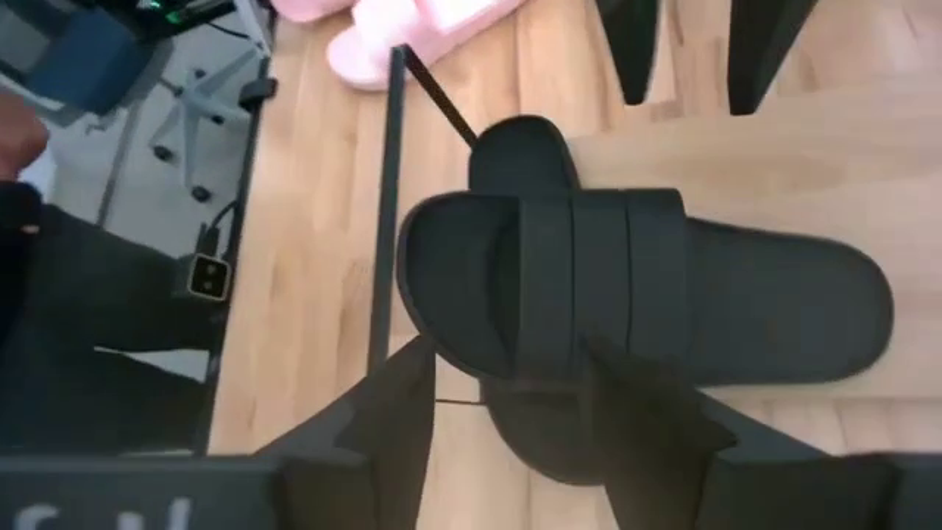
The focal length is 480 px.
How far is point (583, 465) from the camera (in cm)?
28.2
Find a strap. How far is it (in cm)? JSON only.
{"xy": [545, 336], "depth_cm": 21.6}
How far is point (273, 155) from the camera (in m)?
0.572
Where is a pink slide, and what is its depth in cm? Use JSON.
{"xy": [430, 24], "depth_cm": 47.3}
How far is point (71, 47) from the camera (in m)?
1.607
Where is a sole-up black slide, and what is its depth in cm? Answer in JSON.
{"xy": [751, 306], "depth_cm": 23.6}
